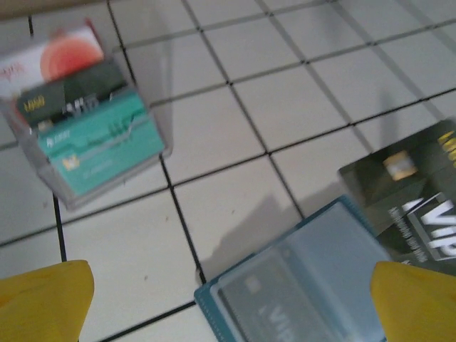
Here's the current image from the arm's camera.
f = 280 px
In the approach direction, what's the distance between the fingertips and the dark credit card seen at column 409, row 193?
About 4.2 centimeters, forward only.
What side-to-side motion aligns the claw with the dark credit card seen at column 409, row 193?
8.2 centimeters to the right, more or less.
